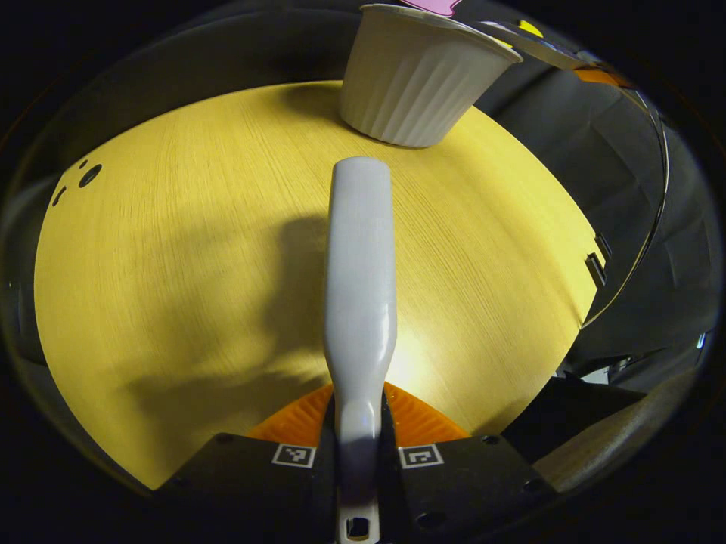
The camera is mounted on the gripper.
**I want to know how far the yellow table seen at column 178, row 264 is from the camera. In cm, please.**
14cm.

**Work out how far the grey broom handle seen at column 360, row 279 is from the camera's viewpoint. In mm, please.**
95mm.

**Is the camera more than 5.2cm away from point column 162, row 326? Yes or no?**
Yes.

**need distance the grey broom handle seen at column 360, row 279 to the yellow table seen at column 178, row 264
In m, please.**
0.14m.

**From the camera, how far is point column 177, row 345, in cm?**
13cm.

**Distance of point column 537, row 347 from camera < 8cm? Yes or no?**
No.

